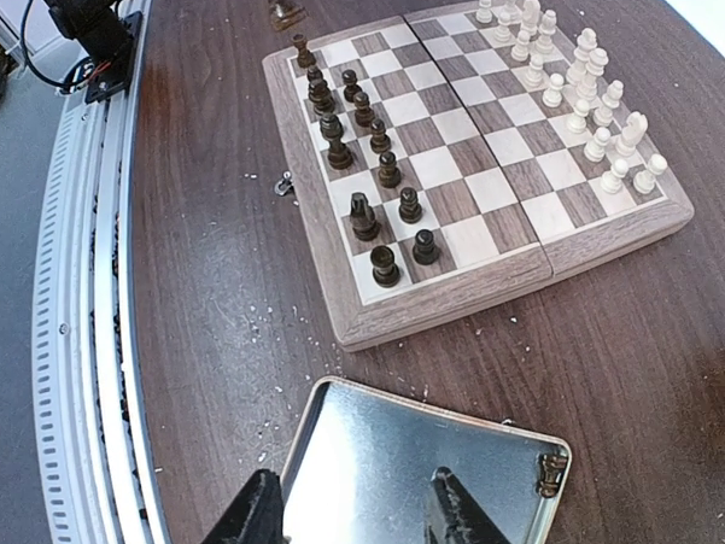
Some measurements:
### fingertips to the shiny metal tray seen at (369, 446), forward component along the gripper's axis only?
~4.4in

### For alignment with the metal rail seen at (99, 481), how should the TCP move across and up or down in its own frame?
left: 7.7in, down: 6.7in

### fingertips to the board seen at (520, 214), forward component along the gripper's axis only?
~7.3in

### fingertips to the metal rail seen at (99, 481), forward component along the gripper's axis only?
~4.0in

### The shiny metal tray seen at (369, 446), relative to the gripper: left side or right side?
right

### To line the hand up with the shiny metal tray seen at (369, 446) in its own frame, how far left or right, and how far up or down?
right: 0.5in, down: 4.3in

